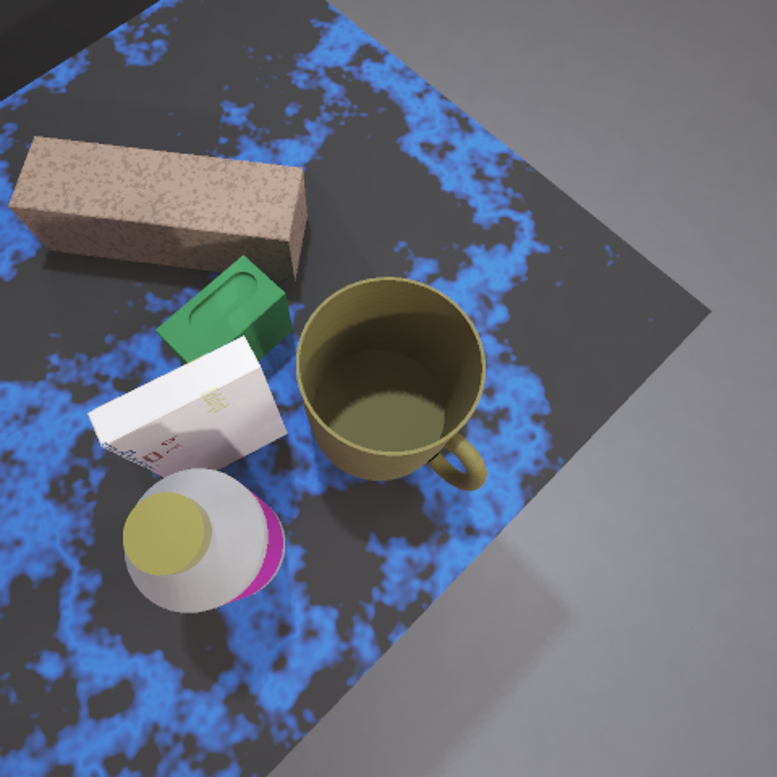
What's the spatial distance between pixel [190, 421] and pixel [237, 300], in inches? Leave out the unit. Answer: 4.2
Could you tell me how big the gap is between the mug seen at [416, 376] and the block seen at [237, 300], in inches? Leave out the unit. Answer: 1.4
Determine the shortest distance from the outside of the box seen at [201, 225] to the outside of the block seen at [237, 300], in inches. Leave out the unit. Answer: 0.6
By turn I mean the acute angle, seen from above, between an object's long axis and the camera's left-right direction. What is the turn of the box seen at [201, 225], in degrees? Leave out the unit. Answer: 7
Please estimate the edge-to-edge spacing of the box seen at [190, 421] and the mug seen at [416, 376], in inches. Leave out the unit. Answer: 0.6
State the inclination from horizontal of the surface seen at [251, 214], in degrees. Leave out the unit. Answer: 0
